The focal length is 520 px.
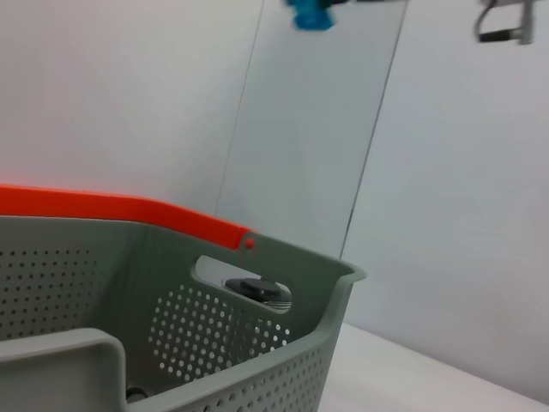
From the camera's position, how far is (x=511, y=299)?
83.1 centimetres

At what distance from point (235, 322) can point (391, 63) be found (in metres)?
0.599

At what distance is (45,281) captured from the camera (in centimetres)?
44.8

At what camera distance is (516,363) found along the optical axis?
0.828 m

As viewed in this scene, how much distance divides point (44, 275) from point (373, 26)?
0.632m

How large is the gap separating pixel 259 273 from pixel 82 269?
0.160 m

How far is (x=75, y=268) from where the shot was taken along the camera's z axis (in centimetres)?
46.9

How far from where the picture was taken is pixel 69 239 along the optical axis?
45.8cm

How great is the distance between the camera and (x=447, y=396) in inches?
28.07

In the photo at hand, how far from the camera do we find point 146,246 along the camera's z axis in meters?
0.515

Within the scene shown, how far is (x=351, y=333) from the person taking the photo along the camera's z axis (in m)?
0.892

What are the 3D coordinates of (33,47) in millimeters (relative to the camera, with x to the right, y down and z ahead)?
(-176, -121, 396)

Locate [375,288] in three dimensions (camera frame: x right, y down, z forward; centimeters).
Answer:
(18.8, 14.1, 92.5)

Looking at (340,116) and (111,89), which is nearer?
(111,89)

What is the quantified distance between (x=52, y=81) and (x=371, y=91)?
0.595 m

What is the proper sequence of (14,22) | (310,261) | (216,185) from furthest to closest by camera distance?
(216,185), (310,261), (14,22)

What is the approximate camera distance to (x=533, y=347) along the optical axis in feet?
2.683

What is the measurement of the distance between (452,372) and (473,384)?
3.8 centimetres

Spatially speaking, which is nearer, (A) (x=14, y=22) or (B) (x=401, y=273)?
(A) (x=14, y=22)

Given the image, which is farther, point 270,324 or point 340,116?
point 340,116

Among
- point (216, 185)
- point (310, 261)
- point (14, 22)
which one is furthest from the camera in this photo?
point (216, 185)

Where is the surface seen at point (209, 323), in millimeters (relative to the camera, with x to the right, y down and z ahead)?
(-56, 108, 497)

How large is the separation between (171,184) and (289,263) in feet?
0.553
